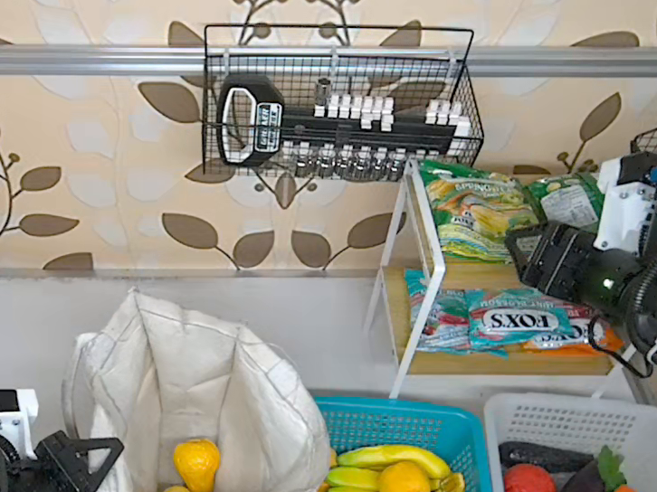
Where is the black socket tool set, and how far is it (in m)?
(344, 137), 0.848 m
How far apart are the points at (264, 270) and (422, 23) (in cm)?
50.6
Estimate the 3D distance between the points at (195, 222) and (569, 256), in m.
0.694
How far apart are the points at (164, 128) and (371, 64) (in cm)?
32.4
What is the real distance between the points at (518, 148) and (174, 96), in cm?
55.1
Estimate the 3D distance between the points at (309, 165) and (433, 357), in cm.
30.5
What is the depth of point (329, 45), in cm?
92.7
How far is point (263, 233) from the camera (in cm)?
119.4
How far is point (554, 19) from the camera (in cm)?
90.6
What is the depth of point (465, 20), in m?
0.908
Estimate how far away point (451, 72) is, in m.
0.933
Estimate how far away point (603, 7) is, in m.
0.894
